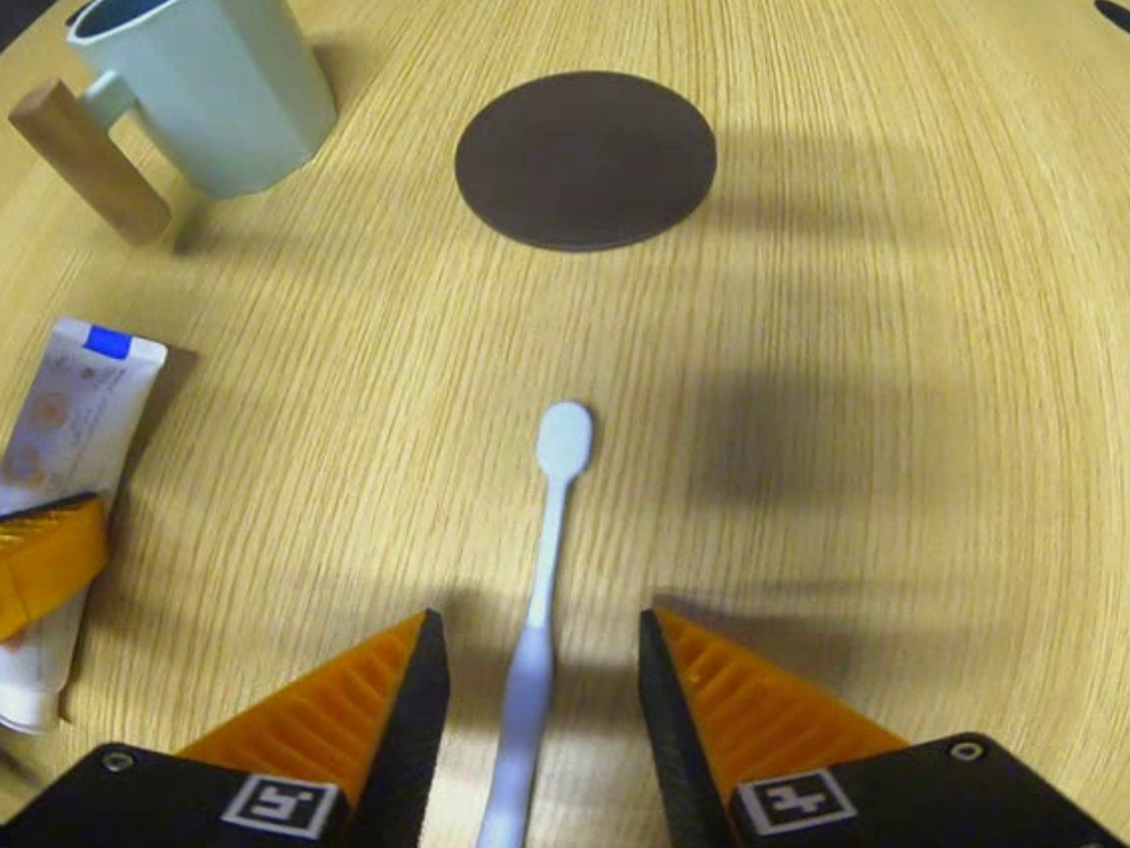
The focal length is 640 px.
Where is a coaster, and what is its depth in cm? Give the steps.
Position in the image: (586, 161)
Opposite edges: (455, 161), (716, 161)
Size in the image = 716 - 455 = 261 px
Real size ≈ 8.5 cm
Distance = focal length × real size / size in the image = 640 × 8.5 / 261 = 20.8 cm
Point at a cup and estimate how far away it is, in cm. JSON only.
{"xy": [203, 89], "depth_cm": 17.1}
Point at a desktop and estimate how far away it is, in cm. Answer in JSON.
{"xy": [948, 409], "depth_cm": 14.4}
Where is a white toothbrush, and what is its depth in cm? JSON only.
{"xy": [533, 650], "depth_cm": 13.3}
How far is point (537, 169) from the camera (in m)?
0.198
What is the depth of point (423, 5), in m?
0.263
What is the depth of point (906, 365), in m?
0.152
